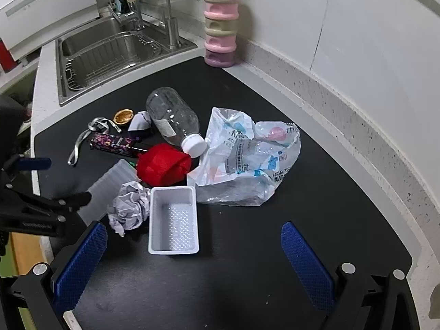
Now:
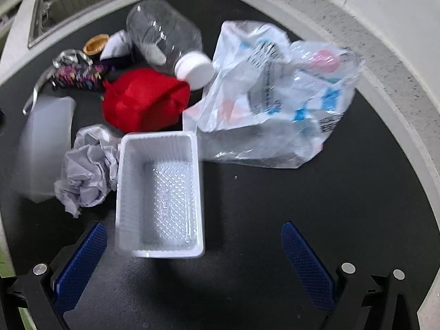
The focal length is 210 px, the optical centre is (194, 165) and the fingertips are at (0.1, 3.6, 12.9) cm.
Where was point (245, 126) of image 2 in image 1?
[223, 182]
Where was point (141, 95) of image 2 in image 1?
[161, 163]
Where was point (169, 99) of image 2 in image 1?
[179, 166]
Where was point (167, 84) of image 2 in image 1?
[177, 157]
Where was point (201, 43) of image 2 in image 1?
[198, 125]
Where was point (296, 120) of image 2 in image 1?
[256, 176]
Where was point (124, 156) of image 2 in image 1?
[152, 200]
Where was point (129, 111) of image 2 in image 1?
[154, 173]
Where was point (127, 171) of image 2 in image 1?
[154, 208]
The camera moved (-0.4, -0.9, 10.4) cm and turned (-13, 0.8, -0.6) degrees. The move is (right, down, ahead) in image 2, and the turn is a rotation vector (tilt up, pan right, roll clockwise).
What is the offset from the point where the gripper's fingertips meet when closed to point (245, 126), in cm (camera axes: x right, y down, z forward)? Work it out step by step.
In image 1: (223, 182)
Lens distortion: small
With the camera's turn undone = (223, 182) rotated by (13, -0.8, 0.6) degrees = (220, 134)
Disparity in x = 220 - 245 = -25 px
Pixels from centre = 220 - 194 = 26 px
Depth = (focal length * move right - pixels from centre * move ahead) / disparity = (210 * (-0.4) - 26 * 10.4) / (-25) = (-84 - 270.4) / (-25) = -354.4 / (-25) = 14.2 cm
Right of the camera: about 3.6 cm
Down from the camera: about -2.7 cm
Offset = (right, down, depth) - fingertips = (3.6, -2.7, 14.2) - (0.1, 3.6, 12.9) = (3.5, -6.3, 1.3) cm
Would closing now pinch that exact spot? no
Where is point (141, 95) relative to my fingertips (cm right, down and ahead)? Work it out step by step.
In image 1: (161, 163)
Lens distortion: too large to triangulate
Estimated depth: about 14.2 cm
Right of the camera: about -3.9 cm
Down from the camera: about -5.1 cm
Offset = (right, down, depth) - fingertips = (-3.9, -5.1, 14.2) - (0.1, 3.6, 12.9) = (-4.0, -8.7, 1.3) cm
Would closing now pinch that exact spot? no
